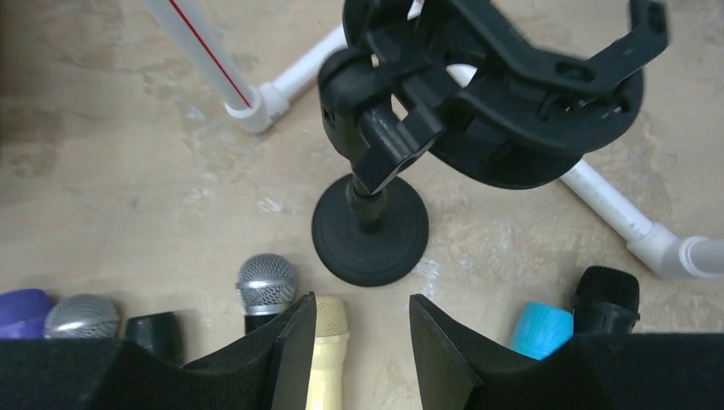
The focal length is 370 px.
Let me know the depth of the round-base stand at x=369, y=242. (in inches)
~13.3 in
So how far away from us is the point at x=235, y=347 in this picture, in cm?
~8.6 cm
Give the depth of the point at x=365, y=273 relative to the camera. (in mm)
~333 mm
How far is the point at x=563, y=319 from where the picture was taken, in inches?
~11.5 in
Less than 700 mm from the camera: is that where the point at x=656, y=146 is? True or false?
true
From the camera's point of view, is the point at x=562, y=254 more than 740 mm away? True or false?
false
